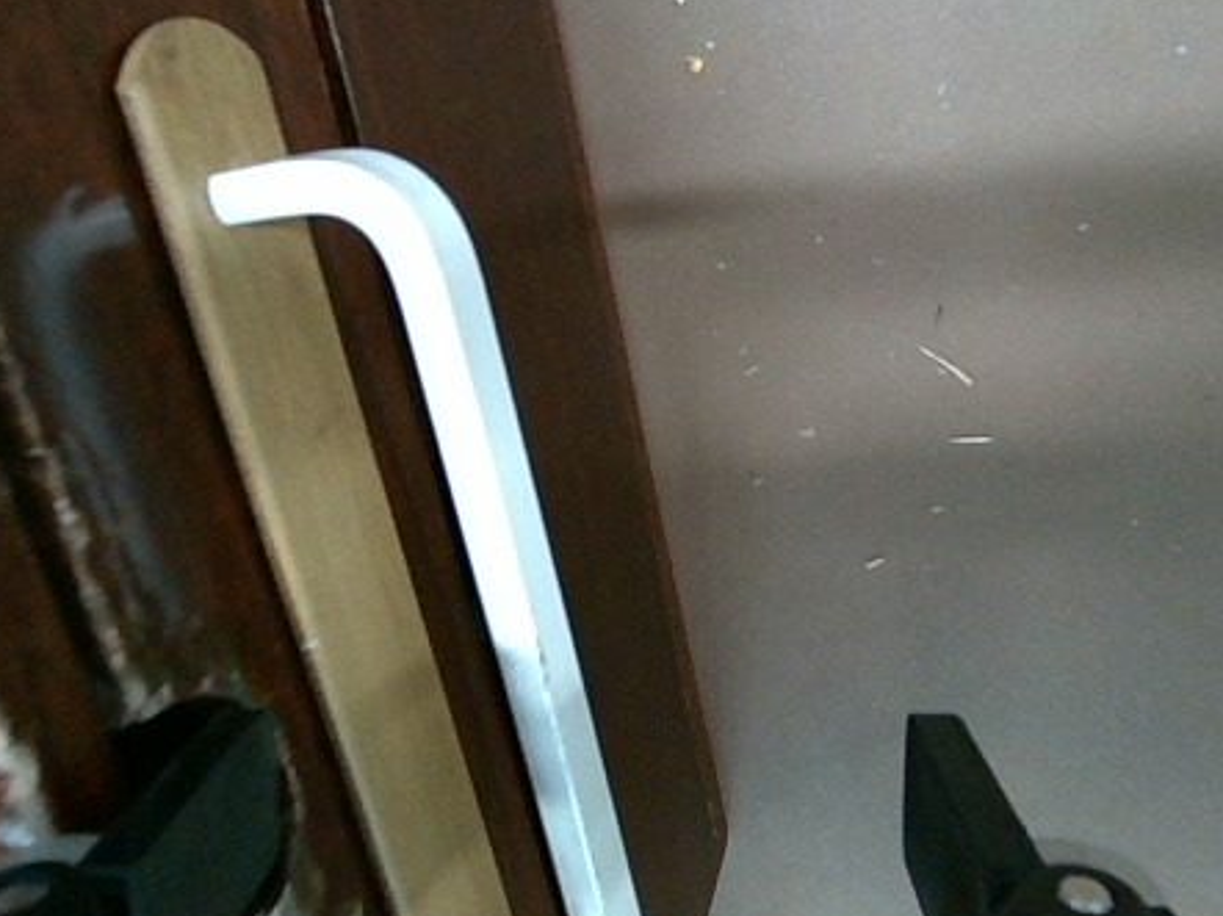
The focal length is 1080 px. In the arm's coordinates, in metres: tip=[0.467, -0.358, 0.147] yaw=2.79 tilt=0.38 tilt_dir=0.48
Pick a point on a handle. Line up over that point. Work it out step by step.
Handle: at (460, 477)
Where the gripper would land: (599, 737)
Gap right in the image: about -0.019 m
Gap up in the image: about 0.045 m
Image right, in the arm's axes = (cos(yaw), sin(yaw)) = (cos(2.79), sin(2.79)) = (-0.939, 0.344)
Image up, in the arm's axes = (-sin(yaw), cos(yaw)) = (-0.344, -0.939)
Move = gap right * image right + gap up * image up = -0.019 * (-0.939, 0.344) + 0.045 * (-0.344, -0.939) = (0.002, -0.049) m
Target = tip + move = (0.467, -0.358) + (0.002, -0.049) = (0.469, -0.407) m
Distance to move = sqrt(0.002^2 + (-0.049)^2) = 0.049 m
Lined up already (within 0.02 m)? 0.049 >= 0.02, so no
